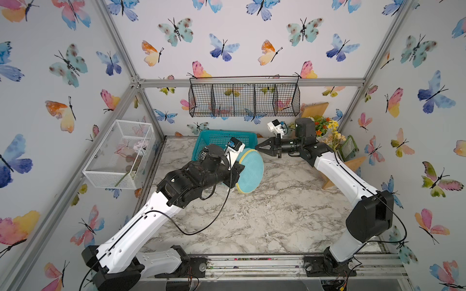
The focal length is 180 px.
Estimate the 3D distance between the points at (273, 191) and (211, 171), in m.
0.597
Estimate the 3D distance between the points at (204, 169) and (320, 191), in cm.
75.3
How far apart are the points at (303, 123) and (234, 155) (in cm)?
27.1
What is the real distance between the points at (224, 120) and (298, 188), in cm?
60.5
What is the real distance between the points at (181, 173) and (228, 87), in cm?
65.3
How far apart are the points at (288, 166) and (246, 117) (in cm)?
39.6
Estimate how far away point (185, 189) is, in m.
0.411
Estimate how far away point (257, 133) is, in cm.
123.2
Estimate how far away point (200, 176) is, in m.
0.447
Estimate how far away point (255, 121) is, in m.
1.173
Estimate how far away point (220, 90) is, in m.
0.970
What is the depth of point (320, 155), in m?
0.579
